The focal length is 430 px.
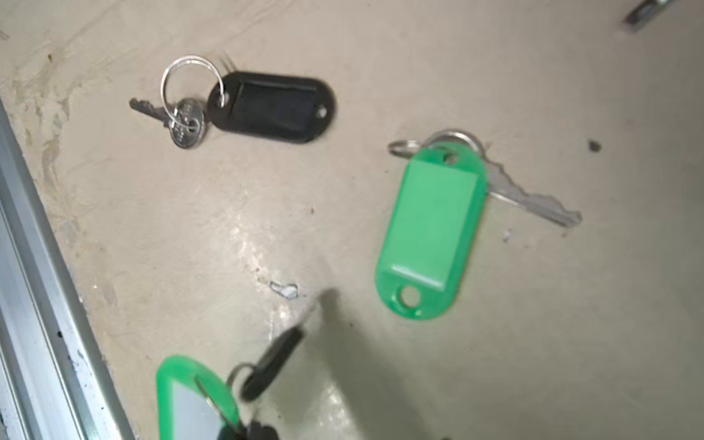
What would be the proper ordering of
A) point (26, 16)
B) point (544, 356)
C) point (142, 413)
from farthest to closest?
point (26, 16) → point (142, 413) → point (544, 356)

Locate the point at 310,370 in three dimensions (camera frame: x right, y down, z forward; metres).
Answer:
(-0.015, 0.045, 0.139)

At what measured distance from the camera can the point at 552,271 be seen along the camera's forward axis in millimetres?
128

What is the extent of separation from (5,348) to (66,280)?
4.8 cm

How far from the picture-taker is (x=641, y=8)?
5.07 inches

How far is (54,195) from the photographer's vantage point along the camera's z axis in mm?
172

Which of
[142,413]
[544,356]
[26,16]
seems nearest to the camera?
[544,356]

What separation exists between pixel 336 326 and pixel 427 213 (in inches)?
1.68

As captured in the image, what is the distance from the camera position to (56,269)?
167 millimetres

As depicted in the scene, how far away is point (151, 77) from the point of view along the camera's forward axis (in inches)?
6.50

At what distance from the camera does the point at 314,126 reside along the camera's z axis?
0.472 feet

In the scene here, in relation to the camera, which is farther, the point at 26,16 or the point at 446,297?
the point at 26,16

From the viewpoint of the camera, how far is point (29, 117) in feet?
0.59

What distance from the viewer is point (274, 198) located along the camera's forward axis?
14.7 centimetres

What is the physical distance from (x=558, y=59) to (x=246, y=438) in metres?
0.12

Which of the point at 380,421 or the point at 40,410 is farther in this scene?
the point at 40,410

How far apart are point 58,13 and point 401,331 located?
20.7 centimetres

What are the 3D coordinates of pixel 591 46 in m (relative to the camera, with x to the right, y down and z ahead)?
(0.060, -0.043, 0.131)

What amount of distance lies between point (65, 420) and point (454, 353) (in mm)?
155

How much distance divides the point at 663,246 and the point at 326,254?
0.08 m

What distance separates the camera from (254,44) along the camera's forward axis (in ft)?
0.51

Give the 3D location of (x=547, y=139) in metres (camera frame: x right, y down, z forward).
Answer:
(0.050, -0.021, 0.131)

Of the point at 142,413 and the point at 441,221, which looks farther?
the point at 142,413
